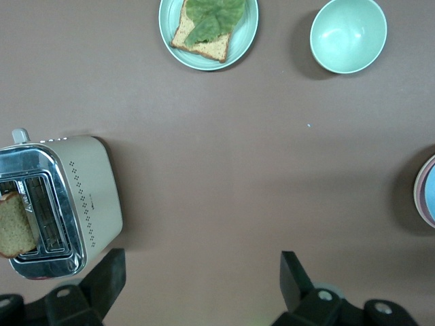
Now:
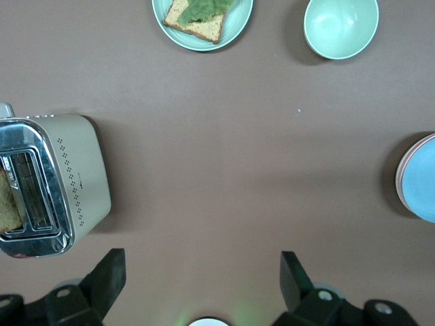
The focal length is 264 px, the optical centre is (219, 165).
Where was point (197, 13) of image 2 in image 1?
[203, 35]
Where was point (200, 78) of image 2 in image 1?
[207, 96]
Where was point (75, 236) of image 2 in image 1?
[86, 257]
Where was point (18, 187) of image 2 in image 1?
[32, 210]
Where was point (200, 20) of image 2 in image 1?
[206, 41]
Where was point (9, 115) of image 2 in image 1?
[25, 140]
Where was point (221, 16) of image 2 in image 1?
[227, 36]
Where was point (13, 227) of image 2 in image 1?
[28, 249]
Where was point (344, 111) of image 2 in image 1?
[355, 124]
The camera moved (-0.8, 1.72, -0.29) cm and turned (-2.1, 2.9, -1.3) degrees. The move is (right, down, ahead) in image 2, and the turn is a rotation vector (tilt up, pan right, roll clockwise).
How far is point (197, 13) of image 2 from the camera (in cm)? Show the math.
Match in image 1: (203, 35)
Lens distortion: small
Corrected for the turn = (203, 35) rotated by (2.1, -2.9, 1.3) degrees = (192, 22)
Parallax in y = 22 - 13 = 9 px, too small to triangulate
Estimated depth ~ 50.3 cm
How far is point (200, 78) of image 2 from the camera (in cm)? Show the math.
Match in image 1: (207, 96)
Lens distortion: small
Corrected for the turn = (207, 96) rotated by (2.1, -2.9, 1.3) degrees = (195, 85)
Parallax in y = 85 - 78 = 7 px, too small to triangulate
Estimated depth ~ 56.5 cm
